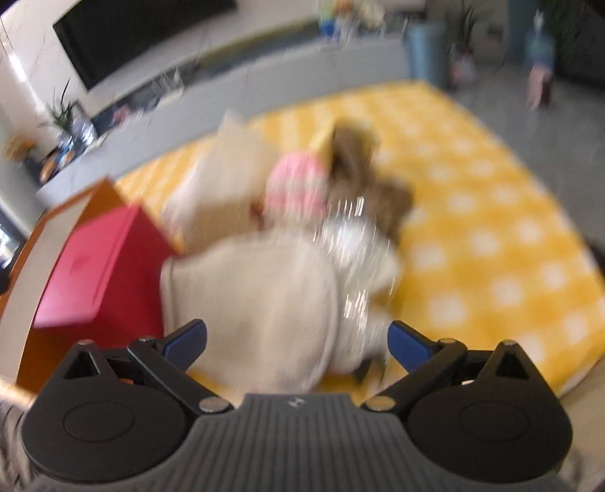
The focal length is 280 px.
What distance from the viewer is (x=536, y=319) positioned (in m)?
0.176

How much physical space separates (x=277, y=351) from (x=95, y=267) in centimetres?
15.9

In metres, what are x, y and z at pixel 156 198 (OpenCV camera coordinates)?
(-0.248, -0.099, 0.447)

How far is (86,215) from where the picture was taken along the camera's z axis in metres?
0.278

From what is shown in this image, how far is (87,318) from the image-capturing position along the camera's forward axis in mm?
157

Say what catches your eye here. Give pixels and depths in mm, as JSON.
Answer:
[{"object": "cream cloth", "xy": [257, 288], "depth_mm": 211}, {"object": "crinkly plastic wrap", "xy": [356, 242], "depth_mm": 208}]

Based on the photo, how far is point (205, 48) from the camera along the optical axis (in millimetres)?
1398

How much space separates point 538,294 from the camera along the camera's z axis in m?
0.187

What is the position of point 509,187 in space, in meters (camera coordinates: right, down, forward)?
(0.252, -0.080, 0.263)

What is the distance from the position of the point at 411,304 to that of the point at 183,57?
1987 millimetres

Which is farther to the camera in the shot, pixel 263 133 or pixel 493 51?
pixel 493 51

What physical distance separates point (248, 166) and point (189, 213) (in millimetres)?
87

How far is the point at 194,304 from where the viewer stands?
0.220 m

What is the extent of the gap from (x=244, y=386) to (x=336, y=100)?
0.520 meters

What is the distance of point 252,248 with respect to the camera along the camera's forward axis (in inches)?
8.77

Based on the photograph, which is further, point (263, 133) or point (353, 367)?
point (263, 133)

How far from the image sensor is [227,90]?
143.9 cm
